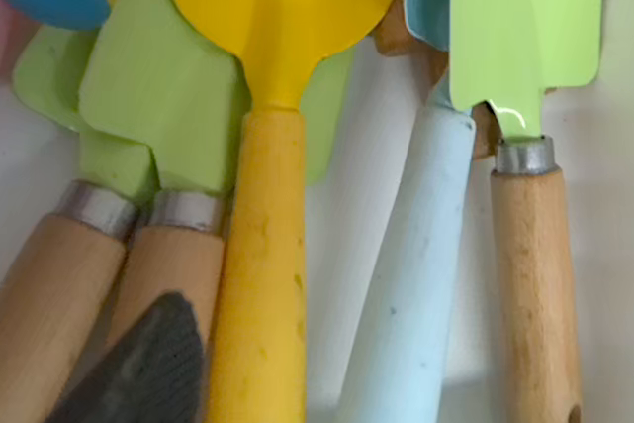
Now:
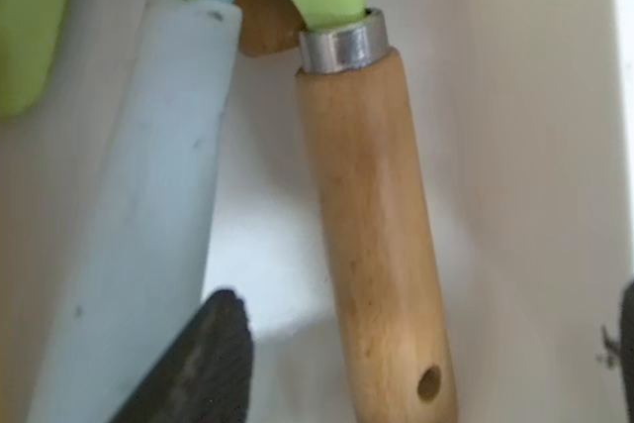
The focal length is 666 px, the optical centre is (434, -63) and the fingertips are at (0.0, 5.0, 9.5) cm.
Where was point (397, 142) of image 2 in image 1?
[558, 232]
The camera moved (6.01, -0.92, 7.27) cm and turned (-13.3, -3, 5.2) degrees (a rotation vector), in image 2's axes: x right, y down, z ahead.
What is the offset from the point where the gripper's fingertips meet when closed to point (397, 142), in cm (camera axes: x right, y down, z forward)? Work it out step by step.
In image 1: (558, 232)
Lens distortion: small
Without the rotation = (558, 232) rotated by (13.3, 3, -5.2) degrees = (603, 51)
Parallax in x = 603 - 397 = 206 px
Pixels from centre = 603 - 434 = 169 px
Depth = (focal length * move right - pixels from centre * move ahead) / parallax = (666 * 6.01 - 169 * 7.27) / 206 = (4002.66 - 1228.63) / 206 = 2774.03 / 206 = 13.5 cm
Right of the camera: about -0.8 cm
Down from the camera: about 3.8 cm
Offset = (right, down, depth) - fingertips = (-0.8, 3.8, 13.5) - (0.0, 5.0, 9.5) = (-0.8, -1.2, 4.0) cm
Would the fingertips close on that exact spot? no
